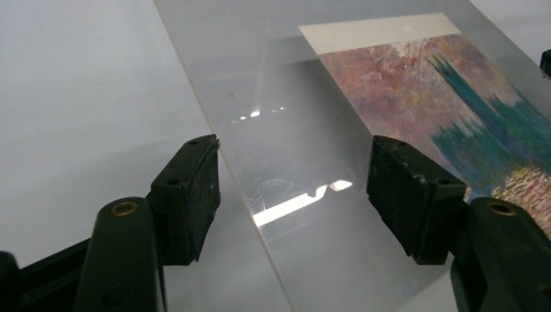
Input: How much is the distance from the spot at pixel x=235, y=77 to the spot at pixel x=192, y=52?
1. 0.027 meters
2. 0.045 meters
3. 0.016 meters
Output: 1
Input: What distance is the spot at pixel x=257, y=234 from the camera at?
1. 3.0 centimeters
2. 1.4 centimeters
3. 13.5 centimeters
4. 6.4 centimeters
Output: 3
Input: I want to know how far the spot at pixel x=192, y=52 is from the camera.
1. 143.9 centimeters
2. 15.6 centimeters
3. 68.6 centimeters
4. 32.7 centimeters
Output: 2
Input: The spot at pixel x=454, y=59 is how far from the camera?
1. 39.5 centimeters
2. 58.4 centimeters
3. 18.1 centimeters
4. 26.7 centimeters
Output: 3
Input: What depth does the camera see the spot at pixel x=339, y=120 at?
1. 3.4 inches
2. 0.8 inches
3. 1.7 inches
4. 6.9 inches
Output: 4
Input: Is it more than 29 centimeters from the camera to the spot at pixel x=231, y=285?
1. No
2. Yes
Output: 1
